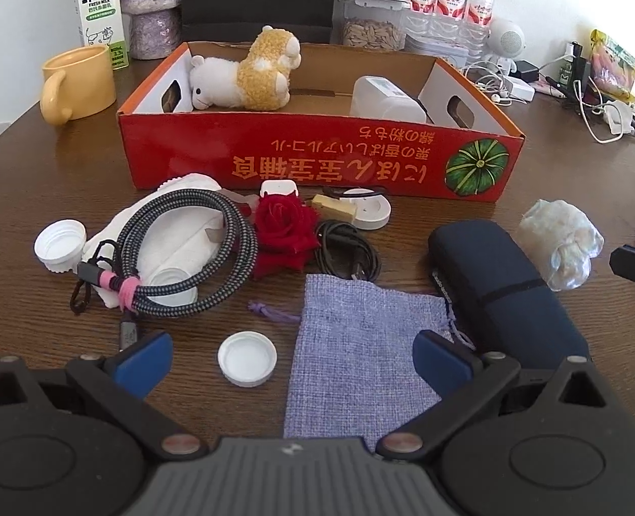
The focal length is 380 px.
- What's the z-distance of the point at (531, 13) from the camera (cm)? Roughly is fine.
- 59cm
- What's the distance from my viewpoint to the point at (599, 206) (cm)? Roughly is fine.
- 35cm
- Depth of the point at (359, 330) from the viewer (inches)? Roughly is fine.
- 8in
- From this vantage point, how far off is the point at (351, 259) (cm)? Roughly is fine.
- 24cm
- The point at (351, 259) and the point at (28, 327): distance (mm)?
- 218mm
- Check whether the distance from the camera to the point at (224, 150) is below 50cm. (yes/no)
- yes
